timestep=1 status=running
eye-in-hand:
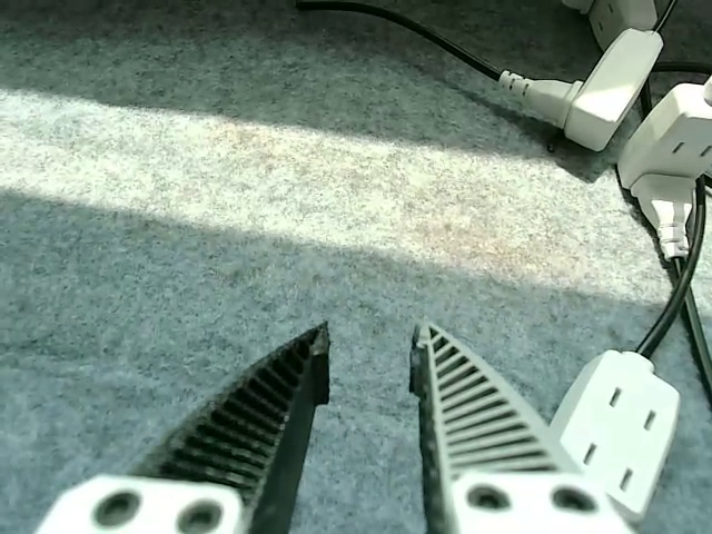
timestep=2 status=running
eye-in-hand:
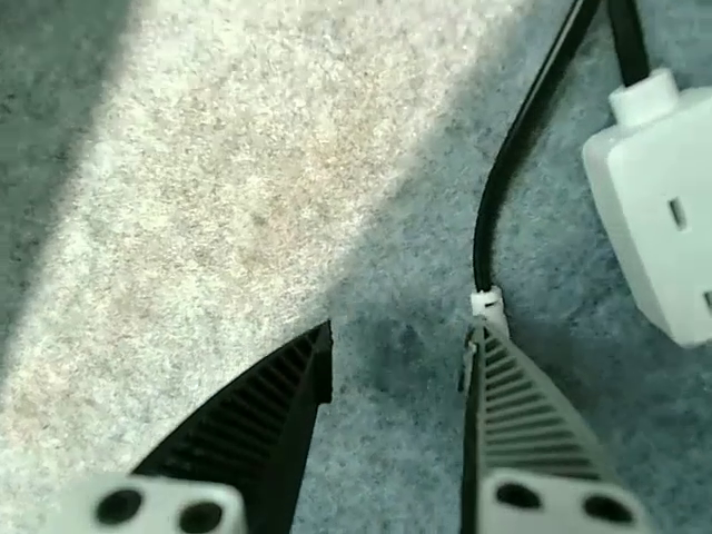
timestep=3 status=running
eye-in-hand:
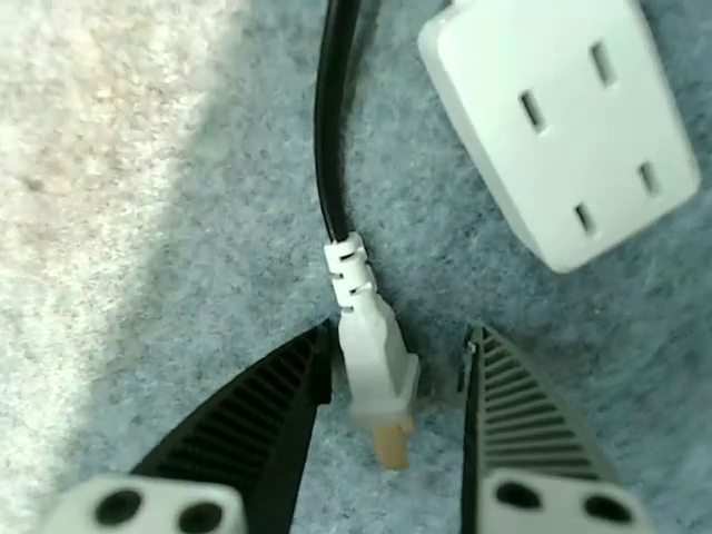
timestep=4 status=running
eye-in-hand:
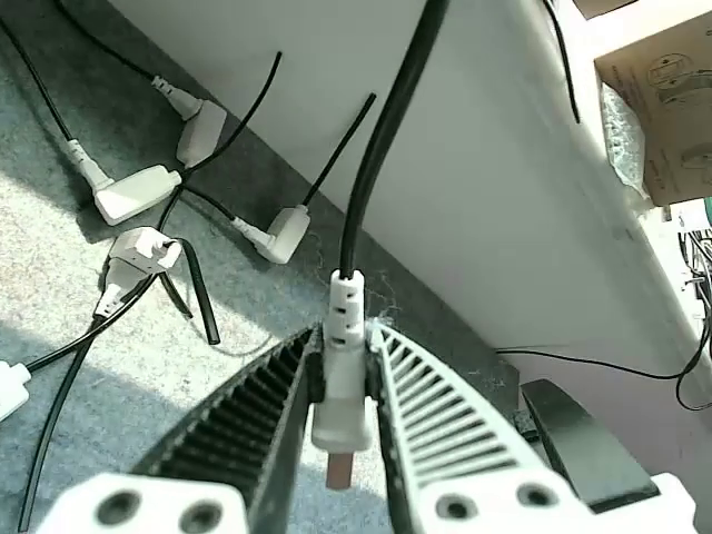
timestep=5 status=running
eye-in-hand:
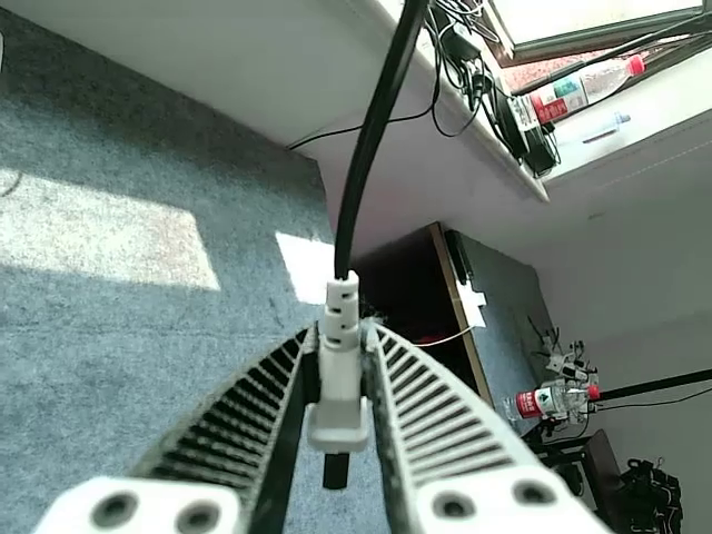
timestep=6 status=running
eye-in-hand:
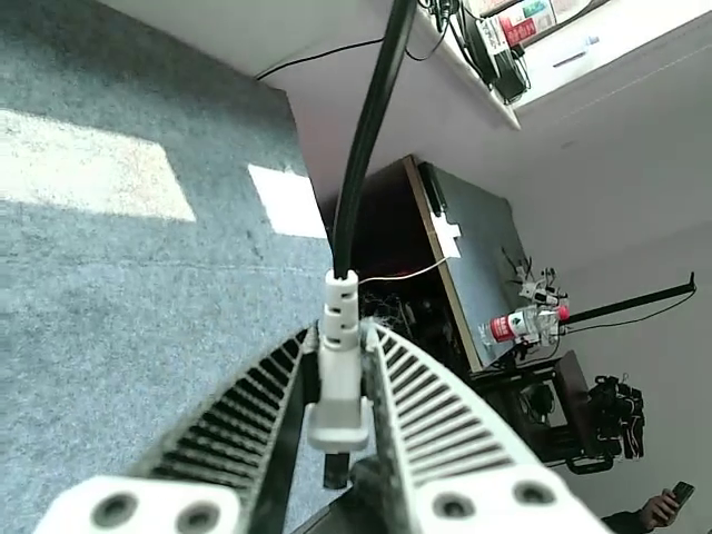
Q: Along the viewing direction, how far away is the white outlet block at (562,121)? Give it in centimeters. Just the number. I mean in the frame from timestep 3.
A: 7.9
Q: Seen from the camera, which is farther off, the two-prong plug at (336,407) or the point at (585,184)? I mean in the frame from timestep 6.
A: point at (585,184)
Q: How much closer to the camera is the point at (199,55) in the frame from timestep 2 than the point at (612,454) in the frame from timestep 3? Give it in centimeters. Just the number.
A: 3.0
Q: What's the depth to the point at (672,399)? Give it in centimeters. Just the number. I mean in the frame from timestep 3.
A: 13.8
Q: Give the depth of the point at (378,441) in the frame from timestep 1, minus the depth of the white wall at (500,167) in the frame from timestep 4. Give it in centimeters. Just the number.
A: -27.2
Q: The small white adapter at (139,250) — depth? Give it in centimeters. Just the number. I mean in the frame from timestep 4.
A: 32.1
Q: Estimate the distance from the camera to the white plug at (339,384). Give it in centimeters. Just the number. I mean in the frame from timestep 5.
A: 12.5
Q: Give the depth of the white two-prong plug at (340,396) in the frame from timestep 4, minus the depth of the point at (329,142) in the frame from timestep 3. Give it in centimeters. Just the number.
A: 2.7
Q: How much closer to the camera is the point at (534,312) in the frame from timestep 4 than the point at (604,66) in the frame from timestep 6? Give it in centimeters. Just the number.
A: 58.5
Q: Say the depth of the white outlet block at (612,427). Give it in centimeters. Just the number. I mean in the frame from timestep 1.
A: 15.6
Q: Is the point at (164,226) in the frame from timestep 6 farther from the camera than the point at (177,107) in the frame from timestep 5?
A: Nope.
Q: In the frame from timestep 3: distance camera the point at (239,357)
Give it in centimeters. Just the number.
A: 12.0
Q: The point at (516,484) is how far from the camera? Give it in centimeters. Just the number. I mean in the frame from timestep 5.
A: 7.5
